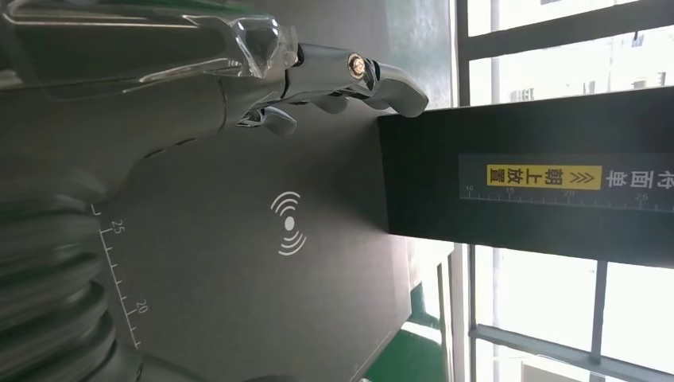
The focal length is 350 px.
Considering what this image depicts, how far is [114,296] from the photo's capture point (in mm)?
177
